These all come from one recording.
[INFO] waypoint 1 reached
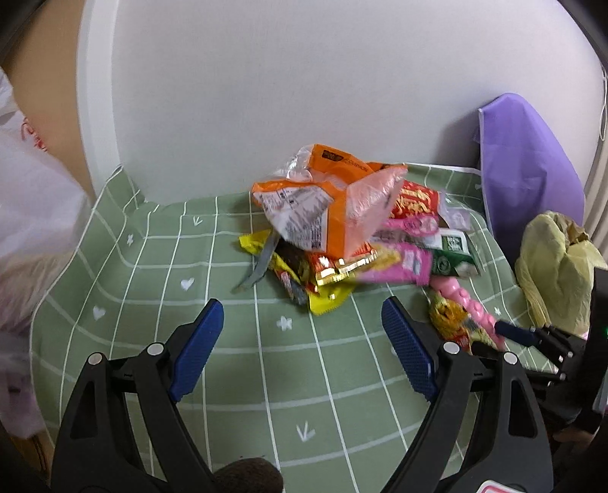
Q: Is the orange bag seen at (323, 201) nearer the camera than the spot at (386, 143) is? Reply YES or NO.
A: YES
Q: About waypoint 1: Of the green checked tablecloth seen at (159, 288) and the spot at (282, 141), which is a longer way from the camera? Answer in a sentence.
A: The spot at (282, 141) is the more distant one.
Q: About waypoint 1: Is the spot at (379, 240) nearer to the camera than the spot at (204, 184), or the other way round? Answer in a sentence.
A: The spot at (379, 240) is closer to the camera.
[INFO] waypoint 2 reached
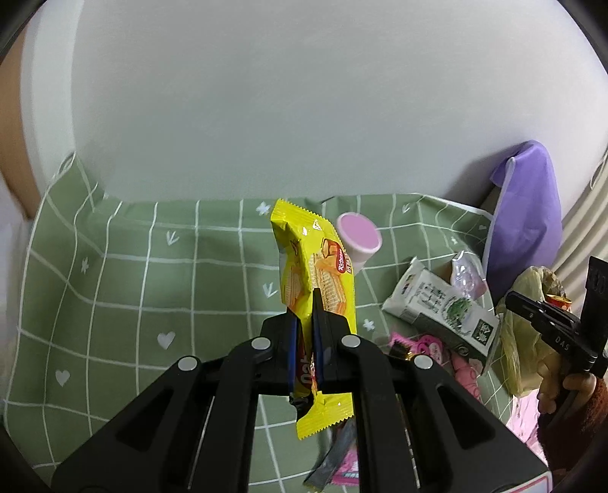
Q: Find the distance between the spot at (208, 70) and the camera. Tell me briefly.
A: Roughly 0.140 m.
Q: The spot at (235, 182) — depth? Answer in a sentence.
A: I'd say 0.229 m.
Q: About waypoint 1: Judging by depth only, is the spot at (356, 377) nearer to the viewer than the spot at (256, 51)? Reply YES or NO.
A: YES
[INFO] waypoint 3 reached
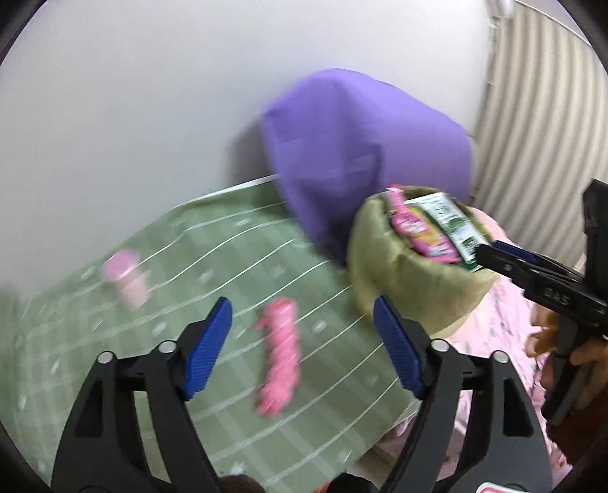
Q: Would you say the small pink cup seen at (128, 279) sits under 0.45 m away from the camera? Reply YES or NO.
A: YES
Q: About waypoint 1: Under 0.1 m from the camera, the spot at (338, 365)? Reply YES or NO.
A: NO
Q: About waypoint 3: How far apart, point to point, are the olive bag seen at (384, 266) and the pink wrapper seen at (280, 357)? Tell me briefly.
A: Just about 0.173 m.
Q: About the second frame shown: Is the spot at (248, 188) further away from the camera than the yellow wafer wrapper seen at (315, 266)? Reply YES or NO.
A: YES
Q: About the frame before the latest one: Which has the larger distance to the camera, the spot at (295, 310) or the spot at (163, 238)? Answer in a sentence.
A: The spot at (163, 238) is the farther one.
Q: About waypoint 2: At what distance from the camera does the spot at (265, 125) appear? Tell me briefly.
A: Maybe 0.193 m.
